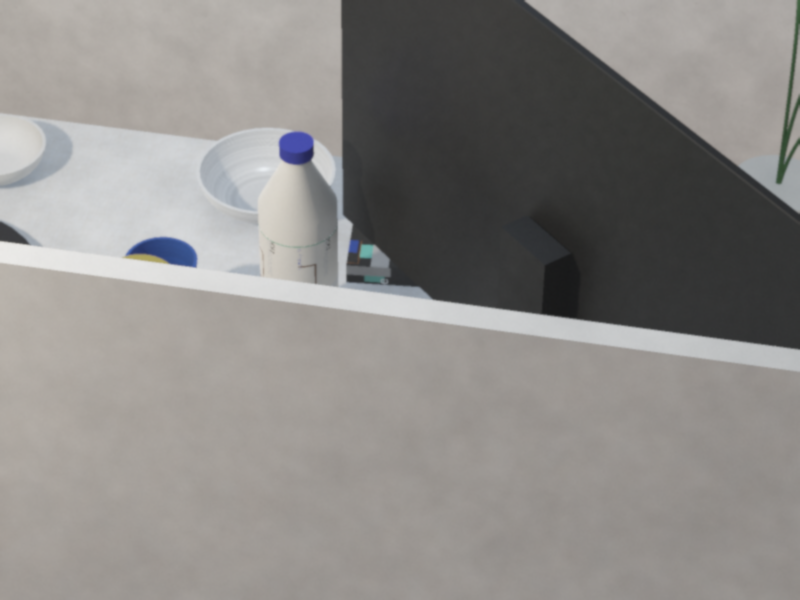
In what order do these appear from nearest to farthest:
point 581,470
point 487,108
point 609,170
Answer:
point 581,470 < point 609,170 < point 487,108

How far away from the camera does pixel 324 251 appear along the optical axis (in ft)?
6.705

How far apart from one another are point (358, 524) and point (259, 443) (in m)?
0.094

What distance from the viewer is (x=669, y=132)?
1.621 meters

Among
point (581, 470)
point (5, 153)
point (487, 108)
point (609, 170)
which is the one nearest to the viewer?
point (581, 470)

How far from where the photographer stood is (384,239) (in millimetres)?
2048

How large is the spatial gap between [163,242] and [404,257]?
0.755 ft

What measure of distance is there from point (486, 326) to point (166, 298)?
0.687 feet

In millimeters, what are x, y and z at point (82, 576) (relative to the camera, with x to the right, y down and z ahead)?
(-232, 202, 1725)

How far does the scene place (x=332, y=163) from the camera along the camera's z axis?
226.1 cm

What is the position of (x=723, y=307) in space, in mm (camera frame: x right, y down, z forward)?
(226, 5, 1647)

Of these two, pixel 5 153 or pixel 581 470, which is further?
pixel 5 153

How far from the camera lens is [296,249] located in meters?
2.030

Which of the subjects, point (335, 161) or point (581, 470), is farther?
point (335, 161)

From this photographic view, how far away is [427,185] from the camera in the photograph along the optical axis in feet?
6.381

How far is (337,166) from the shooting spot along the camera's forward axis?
2.321 m

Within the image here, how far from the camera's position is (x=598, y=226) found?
1.745 m

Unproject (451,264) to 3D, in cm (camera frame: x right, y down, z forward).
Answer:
(4.3, -3.0, 196.2)

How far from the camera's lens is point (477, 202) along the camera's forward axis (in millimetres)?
1885

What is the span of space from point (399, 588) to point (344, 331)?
24.0 centimetres

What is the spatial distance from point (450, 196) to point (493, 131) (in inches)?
4.42

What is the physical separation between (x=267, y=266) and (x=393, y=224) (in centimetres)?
12.1
